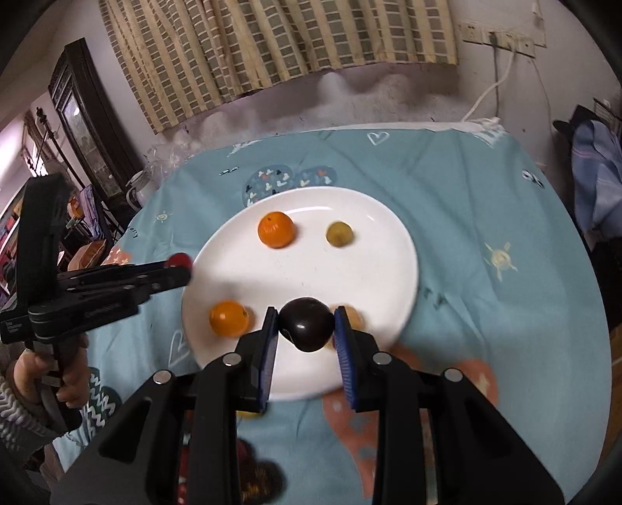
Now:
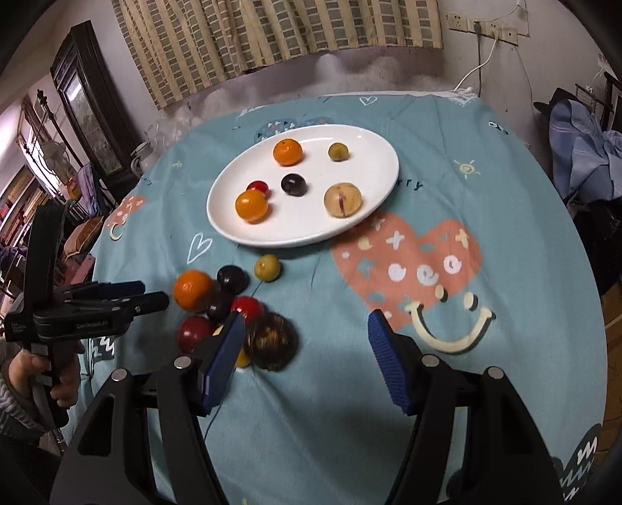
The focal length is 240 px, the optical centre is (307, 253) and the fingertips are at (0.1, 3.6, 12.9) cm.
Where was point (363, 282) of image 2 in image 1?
[354, 439]
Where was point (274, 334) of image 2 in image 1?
[255, 489]
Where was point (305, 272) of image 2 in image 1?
[291, 416]
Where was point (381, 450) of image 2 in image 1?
out of view
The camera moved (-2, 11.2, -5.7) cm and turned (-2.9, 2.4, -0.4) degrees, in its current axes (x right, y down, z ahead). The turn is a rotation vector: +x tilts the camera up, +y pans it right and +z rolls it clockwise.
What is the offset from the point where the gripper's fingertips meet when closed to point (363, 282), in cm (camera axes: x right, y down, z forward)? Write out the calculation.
Match in image 1: (354, 439)
Lens distortion: too large to triangulate
Estimated depth ≈ 21.0 cm
Right of the camera = (x - centre x) * depth / focal length = (363 - 307) * 21.0 / 240 = 4.9 cm
Down from the camera = (y - centre y) * depth / focal length = (282 - 253) * 21.0 / 240 = 2.5 cm
From the fingertips = (right, down, depth) - fingertips = (4.9, 2.5, 21.0) - (0.1, 3.6, 12.9) = (4.8, -1.1, 8.1) cm
Between the fingers? no
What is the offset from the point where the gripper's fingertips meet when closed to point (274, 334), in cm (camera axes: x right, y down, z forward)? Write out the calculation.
Match in image 1: (255, 489)
Lens distortion: too large to triangulate
Estimated depth ≈ 17.7 cm
Right of the camera ≈ -2.6 cm
Down from the camera ≈ 6.2 cm
From the fingertips = (right, down, depth) - fingertips = (-2.6, 6.2, 17.7) - (0.1, 3.6, 12.9) = (-2.7, 2.6, 4.8) cm
Between the fingers? no
